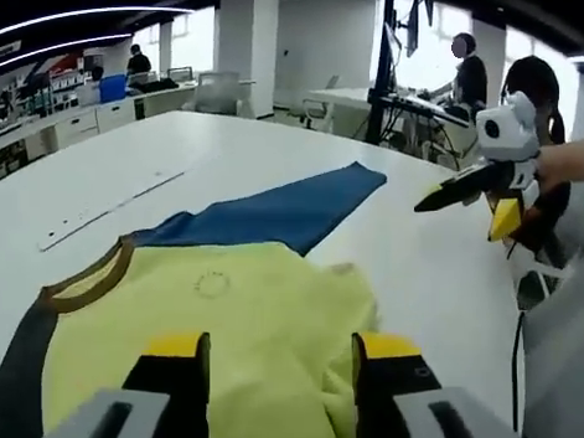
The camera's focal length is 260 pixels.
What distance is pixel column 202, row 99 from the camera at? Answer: 2.479m
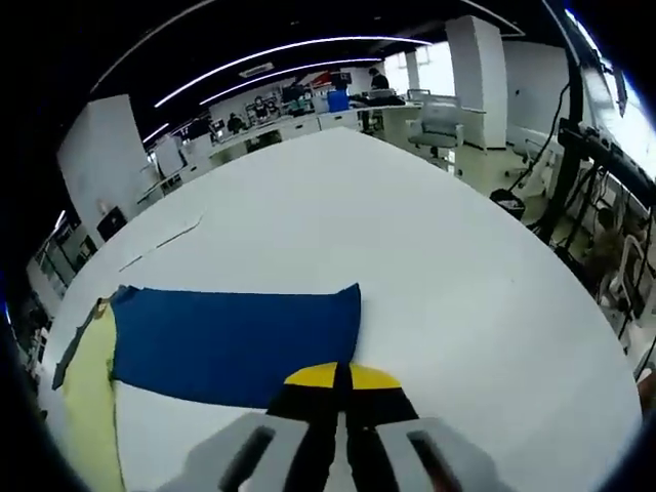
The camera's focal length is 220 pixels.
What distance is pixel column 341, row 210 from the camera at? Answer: 0.243m
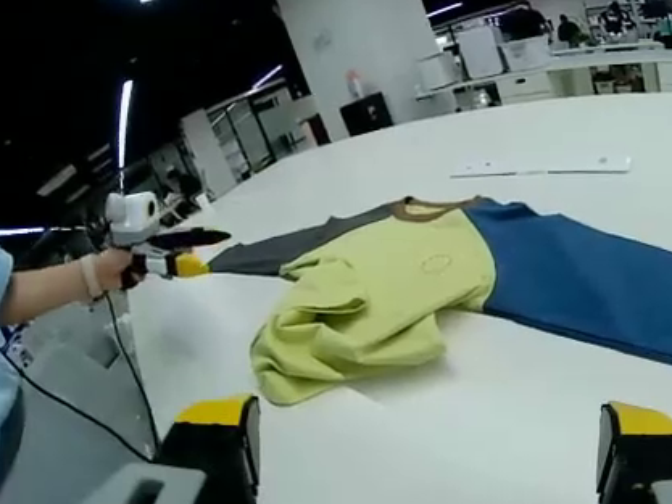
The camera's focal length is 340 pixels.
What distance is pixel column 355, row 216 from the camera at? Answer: 0.550m
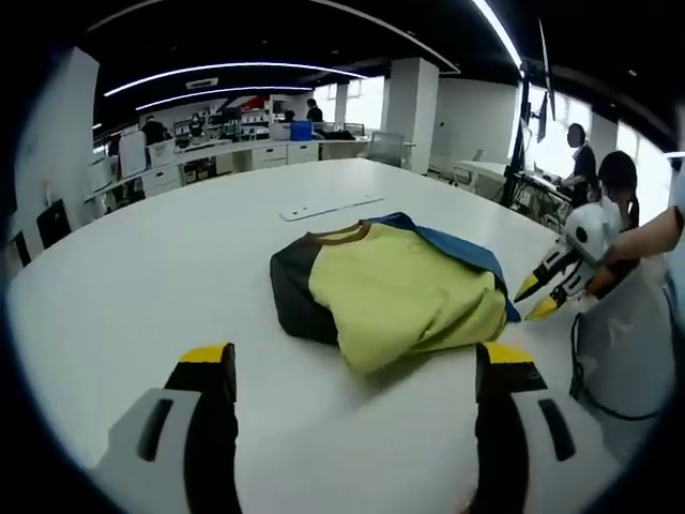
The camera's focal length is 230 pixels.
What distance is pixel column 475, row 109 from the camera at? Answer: 3.541m
